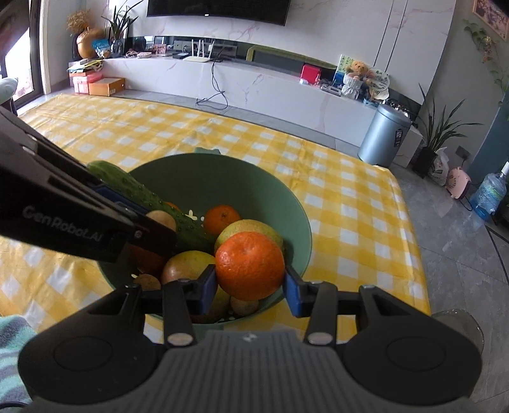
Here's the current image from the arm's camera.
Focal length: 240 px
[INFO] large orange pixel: (250, 265)
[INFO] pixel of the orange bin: Not found
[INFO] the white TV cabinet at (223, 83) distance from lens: 5 ft
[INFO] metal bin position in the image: (388, 137)
